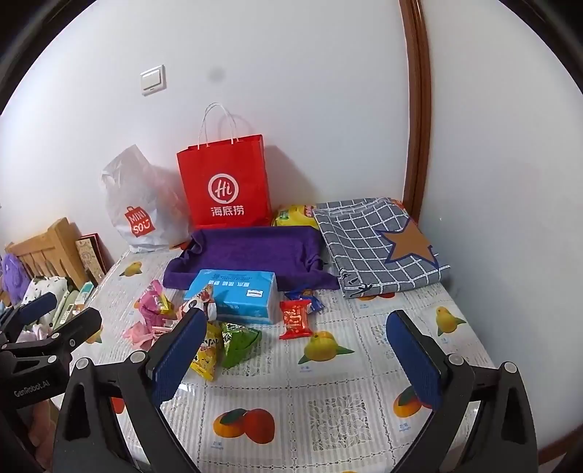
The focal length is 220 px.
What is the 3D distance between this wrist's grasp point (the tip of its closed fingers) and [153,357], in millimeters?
85

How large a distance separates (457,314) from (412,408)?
224mm

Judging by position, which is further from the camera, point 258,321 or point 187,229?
point 187,229

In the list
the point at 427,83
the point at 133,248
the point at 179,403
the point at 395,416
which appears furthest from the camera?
the point at 133,248

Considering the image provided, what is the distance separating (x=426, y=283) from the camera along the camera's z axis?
0.413m

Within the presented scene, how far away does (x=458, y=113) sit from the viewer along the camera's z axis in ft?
1.228

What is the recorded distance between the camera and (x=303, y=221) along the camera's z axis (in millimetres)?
621

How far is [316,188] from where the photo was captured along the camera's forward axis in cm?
68.0

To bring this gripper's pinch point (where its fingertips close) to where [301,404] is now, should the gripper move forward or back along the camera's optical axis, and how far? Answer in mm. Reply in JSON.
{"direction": "forward", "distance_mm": 118}

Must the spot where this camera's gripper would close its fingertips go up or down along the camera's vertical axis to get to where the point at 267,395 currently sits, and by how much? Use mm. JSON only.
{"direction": "down", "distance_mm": 168}

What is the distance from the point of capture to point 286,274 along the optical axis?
433 mm

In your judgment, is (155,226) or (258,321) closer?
(258,321)

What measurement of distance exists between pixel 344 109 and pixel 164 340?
66.9 cm

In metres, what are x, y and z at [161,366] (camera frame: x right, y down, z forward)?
(-0.049, 0.044, 0.063)

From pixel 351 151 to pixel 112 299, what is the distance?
2.564 feet

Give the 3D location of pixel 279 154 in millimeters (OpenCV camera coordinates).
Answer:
(-48, -268, 615)

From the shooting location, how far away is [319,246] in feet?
1.739

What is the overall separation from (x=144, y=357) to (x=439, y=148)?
71.7cm

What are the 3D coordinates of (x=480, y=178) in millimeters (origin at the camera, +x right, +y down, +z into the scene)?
(420, -155, 363)

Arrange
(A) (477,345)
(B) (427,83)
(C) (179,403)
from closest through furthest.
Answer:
(C) (179,403), (A) (477,345), (B) (427,83)

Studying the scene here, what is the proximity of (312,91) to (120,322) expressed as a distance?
2.454ft

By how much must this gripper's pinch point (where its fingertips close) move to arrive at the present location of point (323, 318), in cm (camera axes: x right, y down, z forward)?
(4.7, 8.9, 25.0)

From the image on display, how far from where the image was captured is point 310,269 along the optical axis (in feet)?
1.503

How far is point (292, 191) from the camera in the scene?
68.1 cm

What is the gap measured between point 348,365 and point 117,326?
0.462 m

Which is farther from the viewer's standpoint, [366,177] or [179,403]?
[366,177]

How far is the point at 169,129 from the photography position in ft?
1.747
